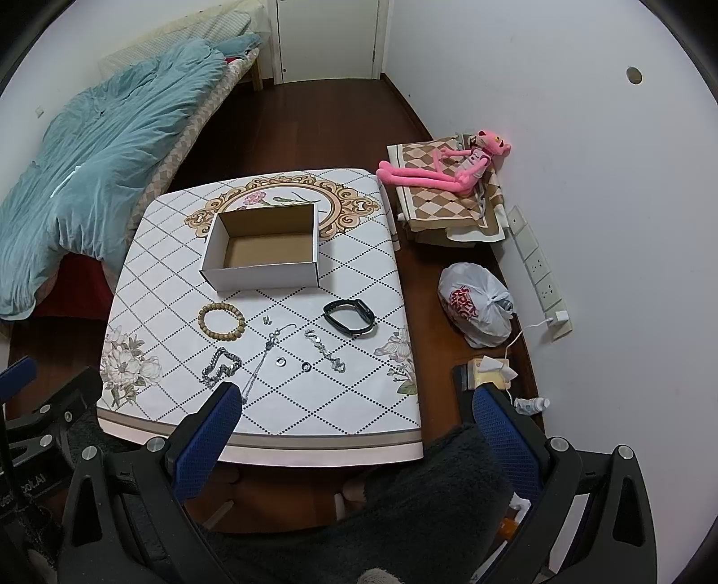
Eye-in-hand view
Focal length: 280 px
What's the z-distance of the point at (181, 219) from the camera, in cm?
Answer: 49.7
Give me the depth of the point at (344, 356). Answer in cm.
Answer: 39.7
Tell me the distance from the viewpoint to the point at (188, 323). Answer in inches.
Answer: 15.8
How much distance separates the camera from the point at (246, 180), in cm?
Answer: 55.1
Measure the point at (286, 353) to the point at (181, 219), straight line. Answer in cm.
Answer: 39.6
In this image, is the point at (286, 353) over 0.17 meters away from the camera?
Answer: Yes.
